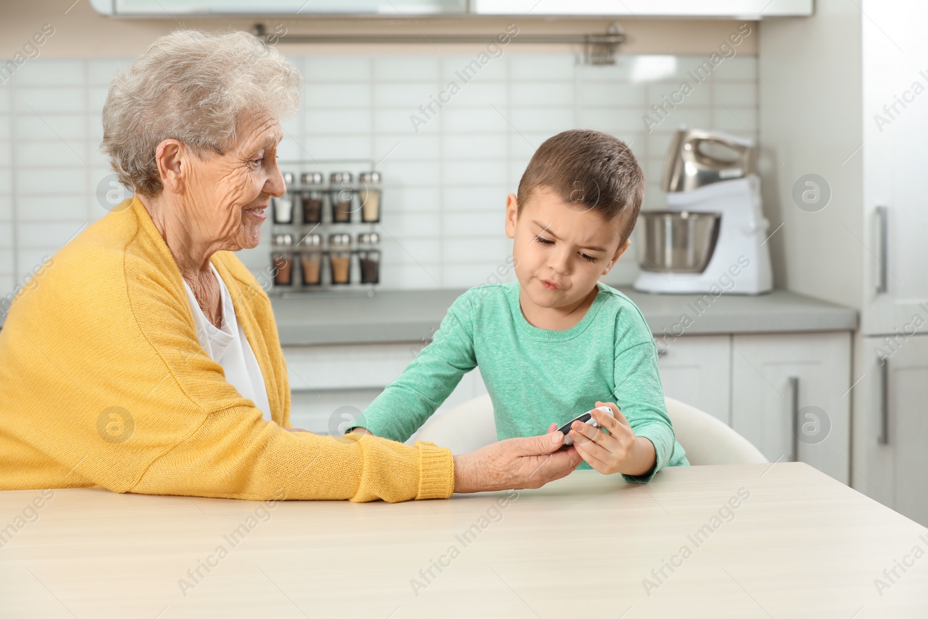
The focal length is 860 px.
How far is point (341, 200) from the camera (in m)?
2.469
